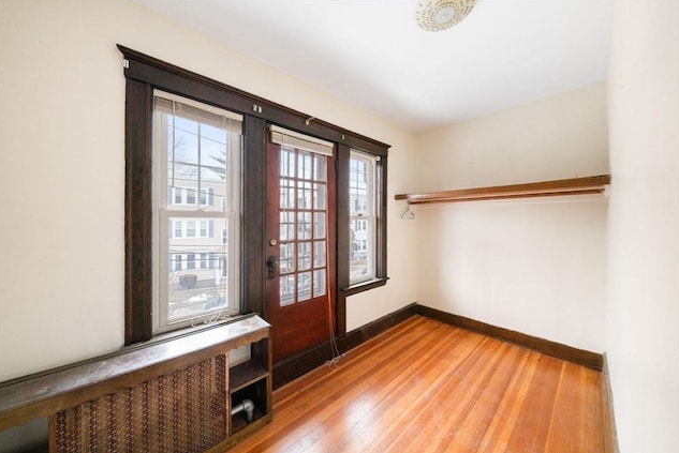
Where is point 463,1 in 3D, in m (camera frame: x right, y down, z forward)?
(0.71, -1.28, 1.38)

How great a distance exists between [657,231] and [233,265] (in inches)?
83.1

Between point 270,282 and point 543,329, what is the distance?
2822 mm

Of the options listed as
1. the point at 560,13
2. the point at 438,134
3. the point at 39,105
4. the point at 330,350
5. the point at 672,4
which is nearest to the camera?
the point at 672,4

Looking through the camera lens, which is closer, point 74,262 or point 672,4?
point 672,4

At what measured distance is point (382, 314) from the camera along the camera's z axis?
3.05 metres

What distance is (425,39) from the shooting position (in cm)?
172

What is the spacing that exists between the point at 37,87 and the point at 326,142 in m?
1.82

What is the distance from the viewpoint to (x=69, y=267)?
1245 millimetres

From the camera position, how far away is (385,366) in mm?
2326

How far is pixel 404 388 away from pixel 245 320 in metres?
1.42

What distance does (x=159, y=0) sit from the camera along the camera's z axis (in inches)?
55.6

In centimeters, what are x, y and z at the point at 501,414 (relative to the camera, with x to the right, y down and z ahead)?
(116, 136, 175)

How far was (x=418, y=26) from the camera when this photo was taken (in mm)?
1597

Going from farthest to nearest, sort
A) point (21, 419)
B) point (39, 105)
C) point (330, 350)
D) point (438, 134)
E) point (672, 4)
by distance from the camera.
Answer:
point (438, 134)
point (330, 350)
point (39, 105)
point (21, 419)
point (672, 4)

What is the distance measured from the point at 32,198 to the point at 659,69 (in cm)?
242

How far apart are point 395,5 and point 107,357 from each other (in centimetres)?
257

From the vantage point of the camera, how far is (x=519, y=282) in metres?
2.69

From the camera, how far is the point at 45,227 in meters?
1.19

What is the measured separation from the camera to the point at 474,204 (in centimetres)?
302

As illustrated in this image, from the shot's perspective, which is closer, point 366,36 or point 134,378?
point 134,378

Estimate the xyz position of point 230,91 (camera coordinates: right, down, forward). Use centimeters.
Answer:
(-80, -98, 176)
